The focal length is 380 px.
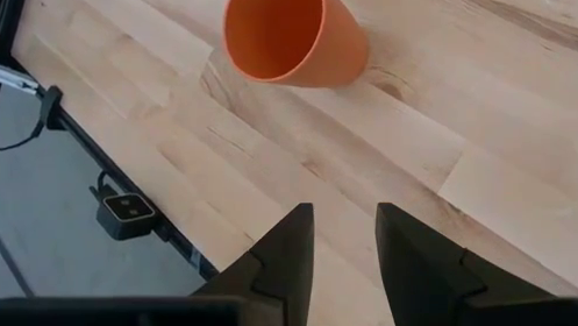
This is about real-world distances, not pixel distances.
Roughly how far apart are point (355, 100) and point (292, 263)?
0.860 ft

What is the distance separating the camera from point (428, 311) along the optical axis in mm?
70

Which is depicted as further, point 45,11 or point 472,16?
point 45,11

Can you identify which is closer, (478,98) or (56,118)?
(478,98)

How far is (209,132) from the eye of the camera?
1.330ft

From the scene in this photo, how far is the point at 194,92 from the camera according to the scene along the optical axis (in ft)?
1.367

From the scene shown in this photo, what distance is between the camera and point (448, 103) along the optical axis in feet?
0.902

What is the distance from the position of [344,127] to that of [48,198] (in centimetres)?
235.6

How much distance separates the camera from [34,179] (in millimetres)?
2284

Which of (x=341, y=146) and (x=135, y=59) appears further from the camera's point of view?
(x=135, y=59)

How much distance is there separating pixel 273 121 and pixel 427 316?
0.301m

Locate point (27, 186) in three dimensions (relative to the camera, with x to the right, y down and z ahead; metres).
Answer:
(-1.558, 0.140, 2.329)

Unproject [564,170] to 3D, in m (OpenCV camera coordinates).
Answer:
(0.183, 0.005, 0.237)

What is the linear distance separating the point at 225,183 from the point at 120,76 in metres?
0.217

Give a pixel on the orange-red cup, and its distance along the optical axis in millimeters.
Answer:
(292,26), 300 millimeters

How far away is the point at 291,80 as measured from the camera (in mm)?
241

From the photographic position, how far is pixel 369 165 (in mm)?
310

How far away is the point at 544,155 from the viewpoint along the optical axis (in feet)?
0.795
